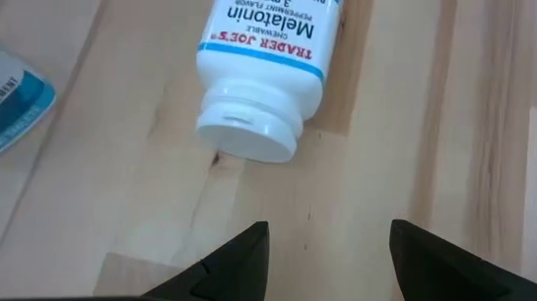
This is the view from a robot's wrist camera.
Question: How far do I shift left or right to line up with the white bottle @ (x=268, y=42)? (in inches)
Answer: left 0.9

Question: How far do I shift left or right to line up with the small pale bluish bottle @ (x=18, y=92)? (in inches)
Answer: left 4.8

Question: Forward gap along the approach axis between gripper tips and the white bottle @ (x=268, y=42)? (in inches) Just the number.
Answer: 1.0

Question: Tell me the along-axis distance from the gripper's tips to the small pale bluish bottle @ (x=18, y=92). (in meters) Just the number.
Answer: 0.032

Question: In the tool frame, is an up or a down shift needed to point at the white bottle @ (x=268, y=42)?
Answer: up

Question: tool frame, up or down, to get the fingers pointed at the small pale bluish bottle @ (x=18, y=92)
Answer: up

